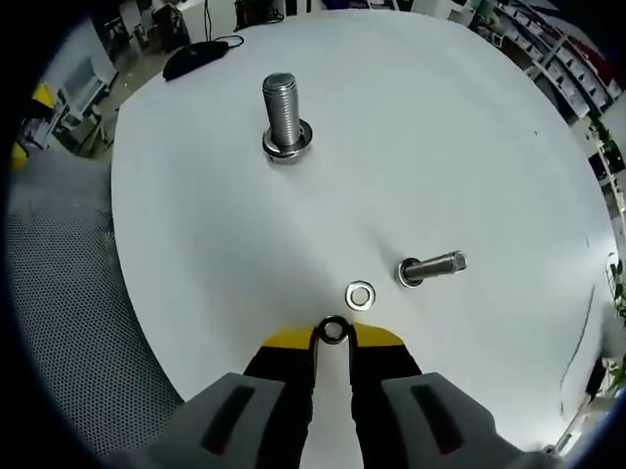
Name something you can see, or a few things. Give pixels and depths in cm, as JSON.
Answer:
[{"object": "silver threaded stud", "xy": [283, 114], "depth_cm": 10.9}, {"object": "silver washer", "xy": [360, 294], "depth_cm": 12.6}, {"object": "white round table", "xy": [459, 124], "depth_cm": 16.5}, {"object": "dark-ringed washer", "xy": [333, 330], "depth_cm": 12.0}, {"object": "bolt", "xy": [431, 268], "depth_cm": 9.1}]

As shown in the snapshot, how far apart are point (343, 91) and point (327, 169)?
9.9cm

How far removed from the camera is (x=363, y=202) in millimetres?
142

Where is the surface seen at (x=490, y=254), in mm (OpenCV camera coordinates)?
(146, 17, 129)

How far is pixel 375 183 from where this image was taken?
14.6 centimetres

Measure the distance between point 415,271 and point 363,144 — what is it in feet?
0.346

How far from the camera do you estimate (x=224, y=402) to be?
0.149 ft

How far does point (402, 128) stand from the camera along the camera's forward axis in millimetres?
160

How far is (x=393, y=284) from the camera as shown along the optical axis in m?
0.127

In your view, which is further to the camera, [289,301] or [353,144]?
[353,144]

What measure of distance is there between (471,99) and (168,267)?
388mm

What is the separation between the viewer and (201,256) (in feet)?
0.442

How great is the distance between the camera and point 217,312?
0.409 feet

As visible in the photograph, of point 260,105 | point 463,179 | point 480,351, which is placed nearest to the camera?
point 480,351

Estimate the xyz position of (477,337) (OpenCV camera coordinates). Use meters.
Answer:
(0.126, 0.081, 0.112)

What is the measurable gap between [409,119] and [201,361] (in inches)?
10.47

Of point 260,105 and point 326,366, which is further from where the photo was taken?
point 260,105

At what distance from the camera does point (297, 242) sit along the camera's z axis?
0.136 metres
